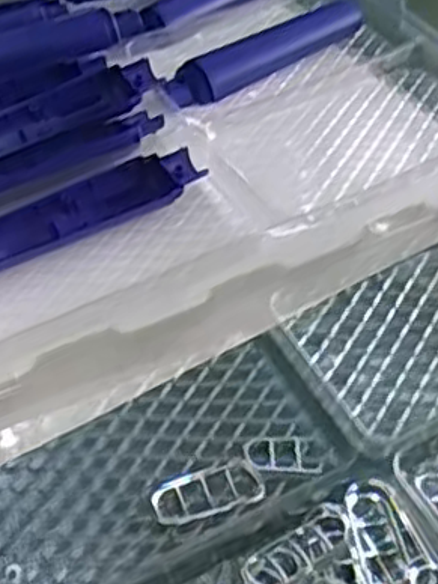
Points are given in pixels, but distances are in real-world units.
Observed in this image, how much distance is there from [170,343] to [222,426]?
4.9 cm

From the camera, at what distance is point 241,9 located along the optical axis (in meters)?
0.696

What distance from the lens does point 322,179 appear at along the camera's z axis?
0.567m

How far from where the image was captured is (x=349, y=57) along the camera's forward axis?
0.663 meters

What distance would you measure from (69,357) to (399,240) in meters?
0.205

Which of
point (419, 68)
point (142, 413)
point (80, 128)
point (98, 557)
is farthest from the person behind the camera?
point (419, 68)

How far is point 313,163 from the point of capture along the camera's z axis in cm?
58.0

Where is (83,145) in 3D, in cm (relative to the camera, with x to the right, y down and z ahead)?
(-8.5, -9.3, 55.6)

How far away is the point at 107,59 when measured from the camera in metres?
0.606

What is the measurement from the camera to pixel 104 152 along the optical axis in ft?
1.813

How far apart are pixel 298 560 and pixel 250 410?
0.273ft

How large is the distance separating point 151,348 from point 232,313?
0.049 meters

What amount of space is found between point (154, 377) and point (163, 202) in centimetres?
12.7

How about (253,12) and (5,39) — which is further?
(253,12)

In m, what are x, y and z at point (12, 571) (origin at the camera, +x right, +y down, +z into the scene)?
(-0.090, 0.122, 0.397)

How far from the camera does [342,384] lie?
0.476 m

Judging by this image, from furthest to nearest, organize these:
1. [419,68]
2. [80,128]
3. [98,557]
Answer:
[419,68] → [80,128] → [98,557]

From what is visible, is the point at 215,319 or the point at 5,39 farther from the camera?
the point at 5,39

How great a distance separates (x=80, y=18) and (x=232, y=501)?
0.372 metres

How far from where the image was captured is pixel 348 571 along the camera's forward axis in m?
0.402

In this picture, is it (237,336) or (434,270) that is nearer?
(237,336)

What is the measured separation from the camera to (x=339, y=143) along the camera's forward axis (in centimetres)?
59.8

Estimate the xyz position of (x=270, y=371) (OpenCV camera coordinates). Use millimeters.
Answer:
(26, 40, 475)
